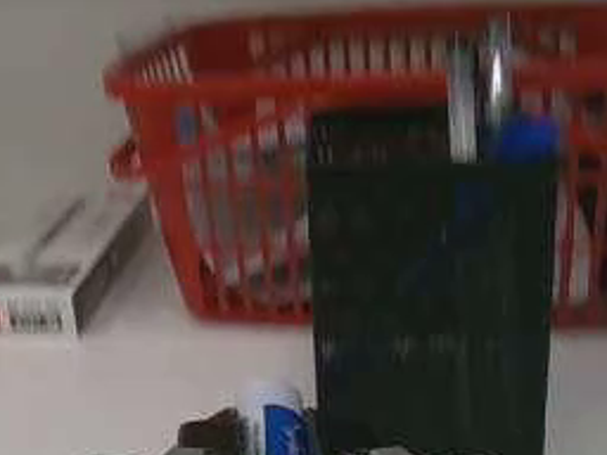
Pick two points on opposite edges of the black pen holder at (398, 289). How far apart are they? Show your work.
Physical size ≈ 7.0 cm
Edge pixels: (314, 289), (551, 289)
Apparent size = 551 − 314 = 237 px
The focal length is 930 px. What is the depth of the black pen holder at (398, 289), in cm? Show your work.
Distance = focal length × physical size / apparent size = 930 × 7.0 / 237 = 27.5 cm
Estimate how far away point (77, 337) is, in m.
0.419
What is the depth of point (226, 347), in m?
0.400
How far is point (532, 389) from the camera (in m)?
0.286
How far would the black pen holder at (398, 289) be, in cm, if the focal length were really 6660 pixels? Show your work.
Distance = focal length × physical size / apparent size = 6660 × 7.0 / 237 = 196.7 cm
